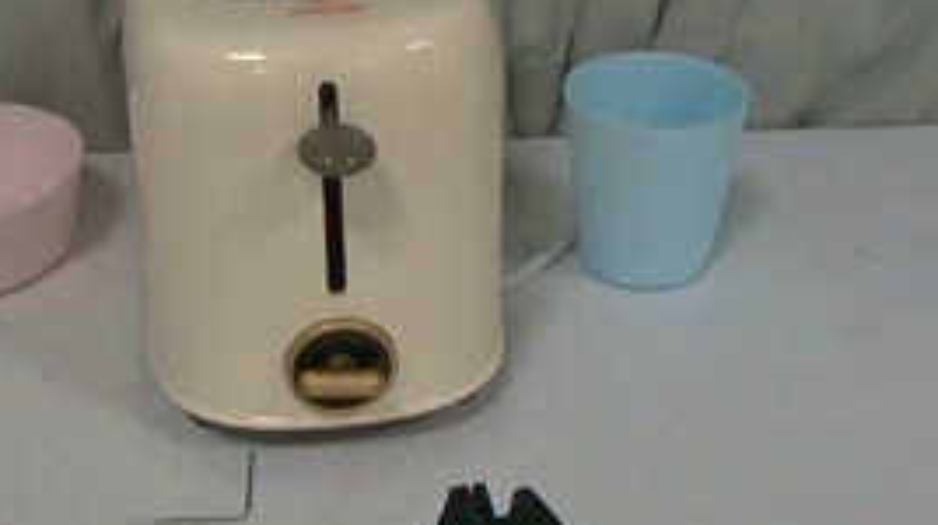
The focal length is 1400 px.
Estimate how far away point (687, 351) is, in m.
0.56
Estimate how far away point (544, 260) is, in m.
0.61
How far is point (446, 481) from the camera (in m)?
0.49
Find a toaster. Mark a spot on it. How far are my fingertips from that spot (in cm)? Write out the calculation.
Where the fingertips would meet: at (432, 516), depth ≈ 10.0 cm
Toaster: at (309, 117), depth ≈ 44.5 cm
Forward = object depth - fingertip depth = 44.5 - 10.0 = 34.5 cm
Right of the fingertips ≈ -1.2 cm
Down from the fingertips ≈ -5.0 cm
Straight-line distance = sqrt(forward^2 + right^2 + down^2) = sqrt(34.5^2 + (-1.2)^2 + (-5.0)^2) = 34.9 cm
